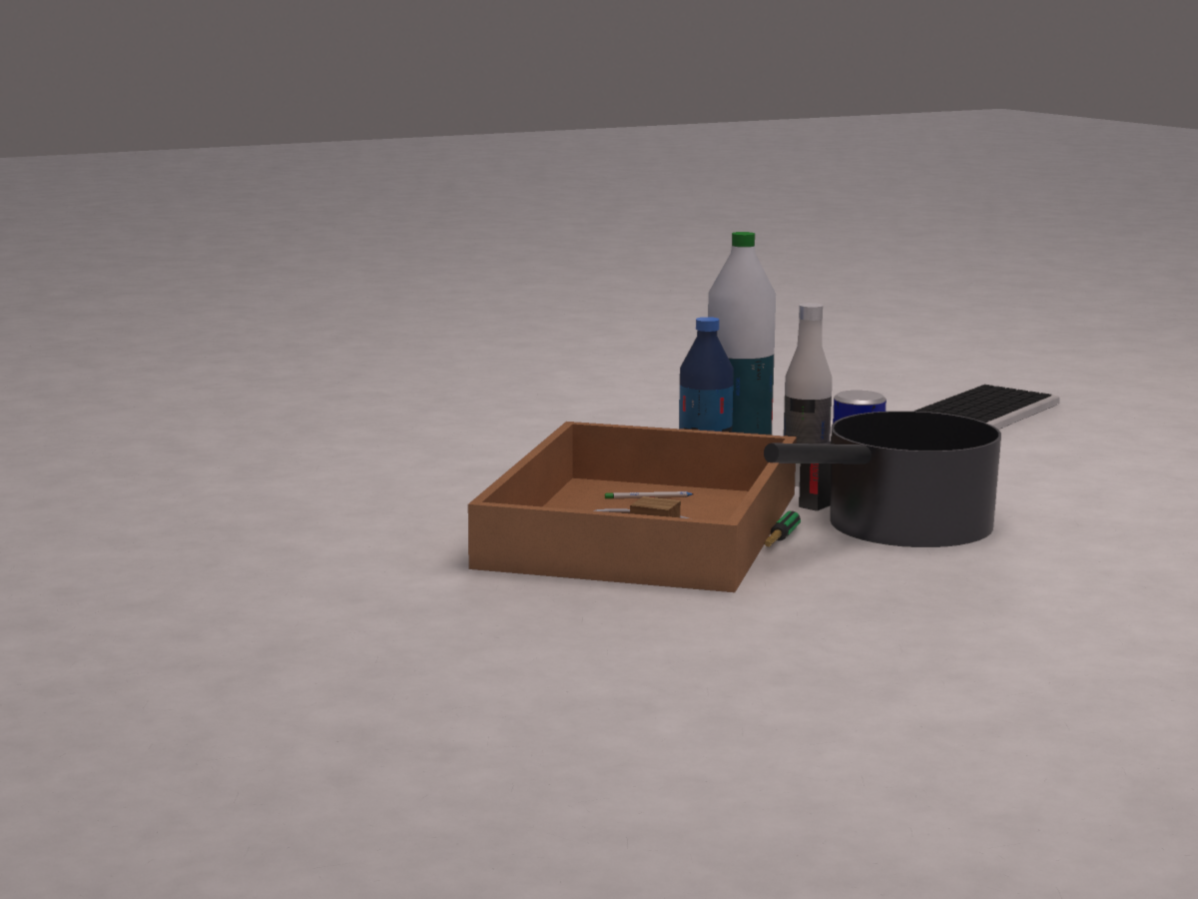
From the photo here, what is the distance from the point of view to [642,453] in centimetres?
248.1

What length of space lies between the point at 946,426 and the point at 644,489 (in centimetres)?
38.5

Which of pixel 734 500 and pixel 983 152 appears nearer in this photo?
pixel 734 500

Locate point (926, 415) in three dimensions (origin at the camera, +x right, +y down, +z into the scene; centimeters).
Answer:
(40.4, -4.2, 239.5)

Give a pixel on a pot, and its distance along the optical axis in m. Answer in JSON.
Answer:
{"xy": [906, 479], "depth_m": 2.221}

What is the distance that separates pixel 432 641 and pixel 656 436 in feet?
2.056

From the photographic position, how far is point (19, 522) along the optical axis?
2.316m

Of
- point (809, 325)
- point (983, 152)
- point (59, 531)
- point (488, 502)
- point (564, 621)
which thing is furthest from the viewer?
point (983, 152)

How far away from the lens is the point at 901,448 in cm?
240.9

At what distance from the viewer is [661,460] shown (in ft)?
8.124

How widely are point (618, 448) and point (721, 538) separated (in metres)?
0.441

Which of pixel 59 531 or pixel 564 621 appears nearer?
pixel 564 621

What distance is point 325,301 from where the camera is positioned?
3.765 metres

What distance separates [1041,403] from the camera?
2.895 metres

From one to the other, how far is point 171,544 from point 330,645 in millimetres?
400

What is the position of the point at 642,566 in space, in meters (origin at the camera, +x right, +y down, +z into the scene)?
(0.047, 0.127, 2.100)

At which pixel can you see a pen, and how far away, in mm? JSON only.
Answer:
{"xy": [647, 493], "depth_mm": 2420}

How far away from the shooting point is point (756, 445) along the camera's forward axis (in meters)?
2.439

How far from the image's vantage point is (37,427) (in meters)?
2.775
